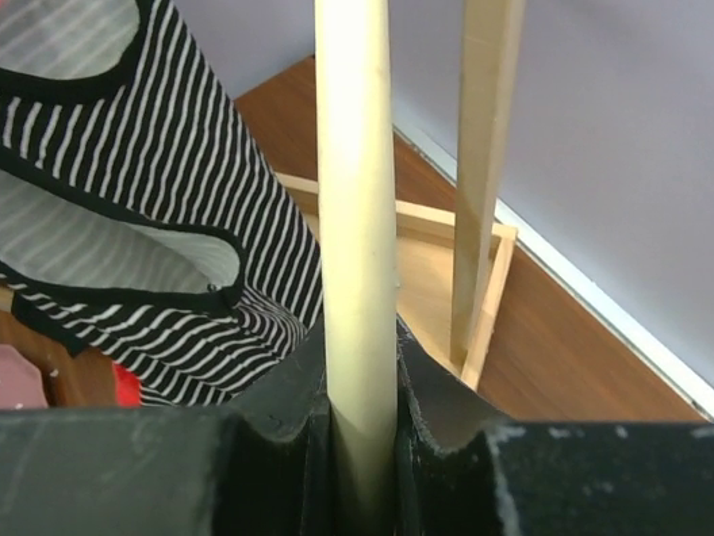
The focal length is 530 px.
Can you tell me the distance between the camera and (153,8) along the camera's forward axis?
0.338 metres

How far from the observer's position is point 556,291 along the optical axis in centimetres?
55.0

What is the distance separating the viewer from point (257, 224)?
0.387 meters

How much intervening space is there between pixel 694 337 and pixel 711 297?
6.4 centimetres

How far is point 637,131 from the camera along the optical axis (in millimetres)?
409

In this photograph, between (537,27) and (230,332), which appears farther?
(537,27)

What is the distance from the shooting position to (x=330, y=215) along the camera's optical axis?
0.275 ft

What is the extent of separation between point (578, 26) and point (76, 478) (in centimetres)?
45.4

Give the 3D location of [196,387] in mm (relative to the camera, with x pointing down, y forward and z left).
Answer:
(69, 313, 93)

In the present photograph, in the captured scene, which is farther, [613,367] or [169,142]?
[613,367]

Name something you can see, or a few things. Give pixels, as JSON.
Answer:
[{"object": "hanger", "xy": [354, 165]}]

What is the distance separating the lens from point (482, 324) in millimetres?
488

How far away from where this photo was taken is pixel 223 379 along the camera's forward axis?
28.4 cm

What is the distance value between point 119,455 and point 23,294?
9.56 inches

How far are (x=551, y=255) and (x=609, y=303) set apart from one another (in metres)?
0.078

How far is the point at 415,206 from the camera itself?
22.94 inches

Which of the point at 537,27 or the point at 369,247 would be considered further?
the point at 537,27

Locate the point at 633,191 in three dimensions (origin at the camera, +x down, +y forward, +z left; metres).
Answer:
(-0.066, 0.450, -0.239)
